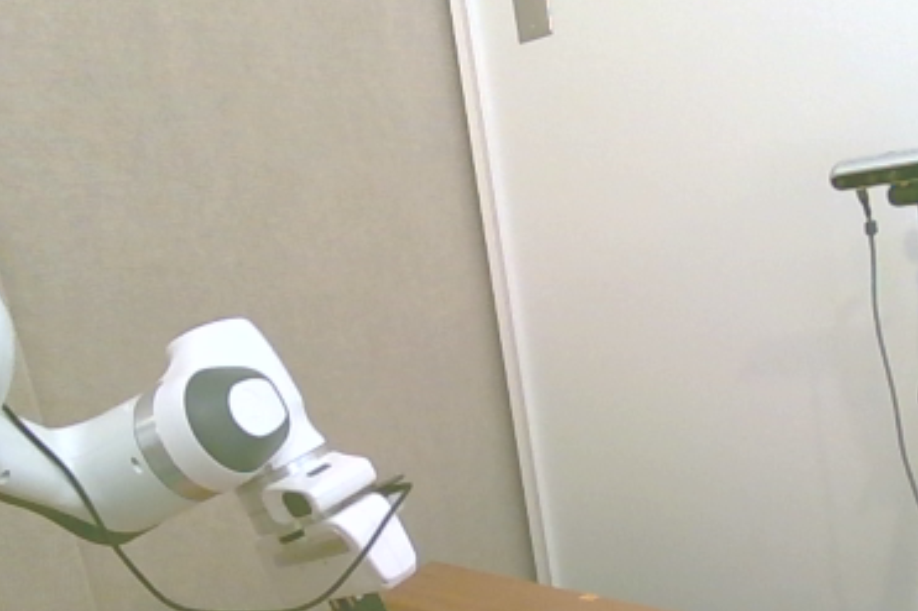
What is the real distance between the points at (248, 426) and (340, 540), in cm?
13.0
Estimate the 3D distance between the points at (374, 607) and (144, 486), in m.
0.224
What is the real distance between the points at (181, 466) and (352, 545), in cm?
14.8
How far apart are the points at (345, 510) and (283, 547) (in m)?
0.133
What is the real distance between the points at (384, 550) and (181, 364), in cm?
21.1
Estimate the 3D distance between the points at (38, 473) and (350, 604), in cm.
27.2
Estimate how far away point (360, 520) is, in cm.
78.2
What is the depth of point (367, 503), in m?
0.794
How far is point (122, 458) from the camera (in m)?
0.719
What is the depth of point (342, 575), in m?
0.827
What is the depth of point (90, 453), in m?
0.728
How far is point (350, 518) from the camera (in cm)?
78.0
